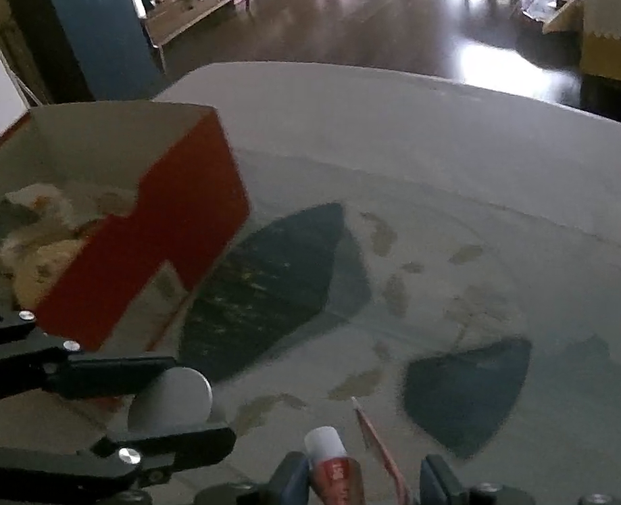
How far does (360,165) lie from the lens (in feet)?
1.488

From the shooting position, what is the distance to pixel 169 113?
39.1 centimetres

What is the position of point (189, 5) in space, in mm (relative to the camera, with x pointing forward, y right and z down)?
(2515, -690, -1394)

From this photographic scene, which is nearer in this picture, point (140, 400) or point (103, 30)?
point (140, 400)

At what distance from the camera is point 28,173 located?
0.499 m

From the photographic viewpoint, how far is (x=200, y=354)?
1.140 ft

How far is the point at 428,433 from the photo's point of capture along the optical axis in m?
0.276

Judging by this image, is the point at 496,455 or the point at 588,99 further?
the point at 588,99

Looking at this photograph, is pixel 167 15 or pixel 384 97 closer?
pixel 384 97

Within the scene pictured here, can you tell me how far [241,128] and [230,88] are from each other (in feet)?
0.355

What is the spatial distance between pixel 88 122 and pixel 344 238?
0.919 ft

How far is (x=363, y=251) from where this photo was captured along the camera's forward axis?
38.2cm

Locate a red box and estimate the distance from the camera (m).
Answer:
(133,251), 0.323 m

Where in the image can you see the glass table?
[613, 238]

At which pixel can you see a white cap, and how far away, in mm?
[324,443], 135 mm

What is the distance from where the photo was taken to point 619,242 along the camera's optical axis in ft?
1.126

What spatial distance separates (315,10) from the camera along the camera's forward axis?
2.791 meters

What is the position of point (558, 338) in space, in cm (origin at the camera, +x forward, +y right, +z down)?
(29.9, 16.3, 5.2)

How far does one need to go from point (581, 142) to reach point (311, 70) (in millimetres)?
329

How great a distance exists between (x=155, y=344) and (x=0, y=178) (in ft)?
0.949
